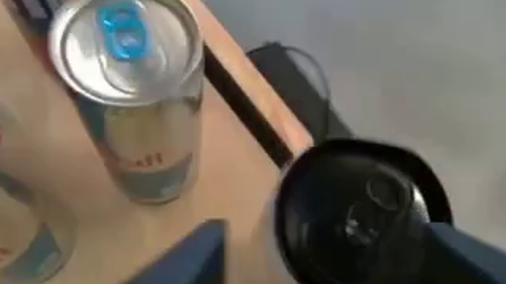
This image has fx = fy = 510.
[request] What's the approach-axis offset to the black-topped can at [357, 232] from the fingertips? Tell me briefly.
[reply] The black-topped can at [357, 232]: 3.5 cm.
[request] side-to-side offset of the black-topped can at [357, 232] from fingertips
Answer in a sentence.
[reply] I'd say 0.8 cm right.
